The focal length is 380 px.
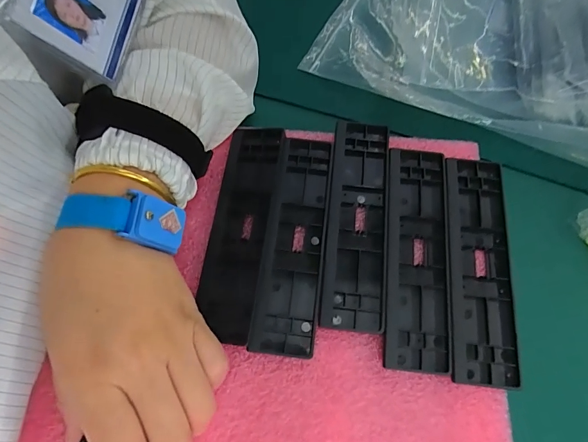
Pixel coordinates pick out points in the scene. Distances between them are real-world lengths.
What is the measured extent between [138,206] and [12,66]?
0.298 ft

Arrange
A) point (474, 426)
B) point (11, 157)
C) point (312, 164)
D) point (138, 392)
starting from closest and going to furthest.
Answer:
point (138, 392)
point (11, 157)
point (474, 426)
point (312, 164)

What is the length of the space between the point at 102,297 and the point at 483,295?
235mm

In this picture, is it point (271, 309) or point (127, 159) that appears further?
point (271, 309)

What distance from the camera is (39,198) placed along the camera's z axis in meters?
0.225

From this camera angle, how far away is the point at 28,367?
23.0 centimetres

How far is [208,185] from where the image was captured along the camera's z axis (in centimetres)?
29.0

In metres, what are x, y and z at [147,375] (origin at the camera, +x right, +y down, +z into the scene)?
(-0.071, 0.076, 0.187)

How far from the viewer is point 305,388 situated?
0.241 meters

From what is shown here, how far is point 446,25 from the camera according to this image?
303mm

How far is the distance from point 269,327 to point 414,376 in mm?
97

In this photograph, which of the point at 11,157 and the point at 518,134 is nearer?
the point at 11,157

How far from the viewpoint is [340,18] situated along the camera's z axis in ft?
1.231

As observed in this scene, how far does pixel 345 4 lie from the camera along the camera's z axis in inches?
15.27

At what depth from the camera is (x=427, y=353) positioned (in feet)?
0.799

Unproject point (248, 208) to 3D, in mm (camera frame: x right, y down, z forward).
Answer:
(-33, -9, 276)

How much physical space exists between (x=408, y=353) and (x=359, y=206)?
10.6cm

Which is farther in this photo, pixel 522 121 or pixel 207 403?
pixel 522 121

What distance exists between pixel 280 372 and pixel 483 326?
0.135 metres

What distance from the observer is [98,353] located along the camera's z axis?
0.593 ft

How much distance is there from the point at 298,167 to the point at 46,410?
227mm

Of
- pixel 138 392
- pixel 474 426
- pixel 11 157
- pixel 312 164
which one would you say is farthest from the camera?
pixel 312 164

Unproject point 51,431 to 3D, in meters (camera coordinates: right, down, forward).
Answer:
(-0.145, 0.126, 0.229)
